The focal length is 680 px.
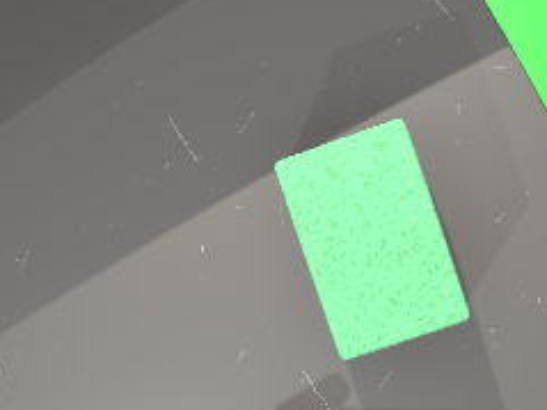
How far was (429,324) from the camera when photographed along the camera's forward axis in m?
0.321

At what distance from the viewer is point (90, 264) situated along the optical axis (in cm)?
39.0

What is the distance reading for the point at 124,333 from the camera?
1.264 feet

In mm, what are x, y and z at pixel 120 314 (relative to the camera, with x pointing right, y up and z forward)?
(-90, -63, 386)

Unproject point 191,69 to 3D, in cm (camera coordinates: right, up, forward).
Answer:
(-4.8, 7.7, 38.0)

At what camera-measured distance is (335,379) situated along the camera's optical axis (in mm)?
362

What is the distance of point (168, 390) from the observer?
1.247 feet

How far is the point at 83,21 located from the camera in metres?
0.745

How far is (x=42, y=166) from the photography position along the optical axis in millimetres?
397

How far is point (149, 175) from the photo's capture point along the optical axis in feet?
1.258
